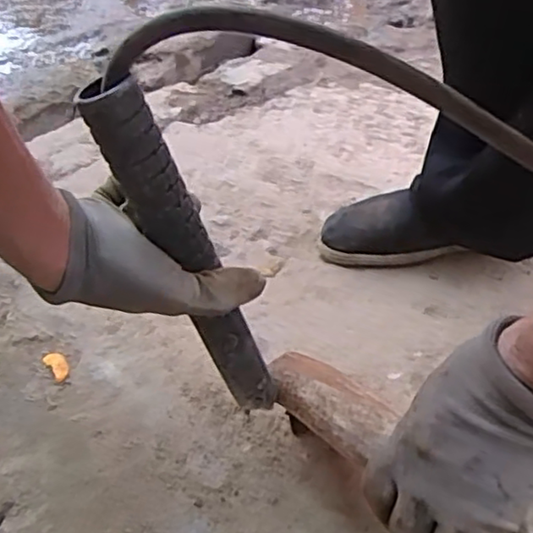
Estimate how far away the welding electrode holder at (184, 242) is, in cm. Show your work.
Endpoints: (99, 78), (257, 409)
Physical span ≈ 23.6 cm
Span in the image = sqrt((257 - 99)^2 + (409 - 78)^2) = 367 px
Focal length ≈ 650 px
Distance from the camera = focal length * physical span / span in the image = 650 * 23.6 / 367 = 41.8 cm
